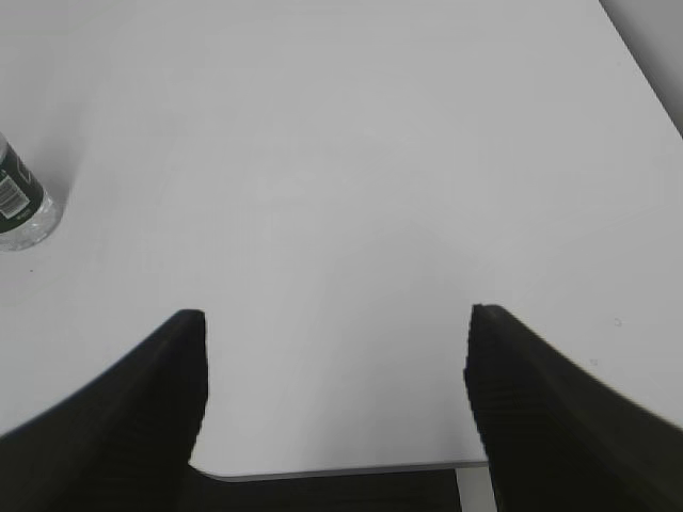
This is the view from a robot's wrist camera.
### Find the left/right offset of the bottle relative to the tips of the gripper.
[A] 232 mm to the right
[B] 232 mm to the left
B

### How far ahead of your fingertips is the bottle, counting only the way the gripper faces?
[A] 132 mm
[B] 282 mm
B

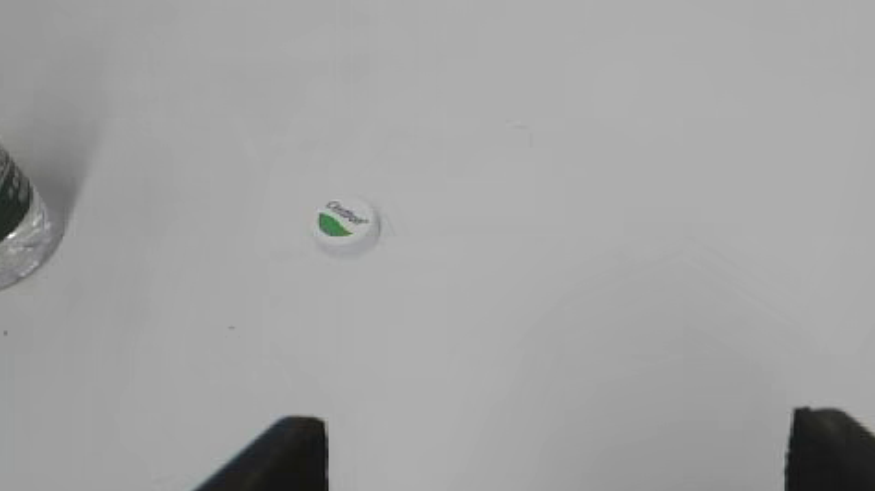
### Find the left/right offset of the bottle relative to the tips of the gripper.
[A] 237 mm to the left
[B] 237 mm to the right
A

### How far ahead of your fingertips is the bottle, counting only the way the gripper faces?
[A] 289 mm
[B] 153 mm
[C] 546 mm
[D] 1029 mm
A

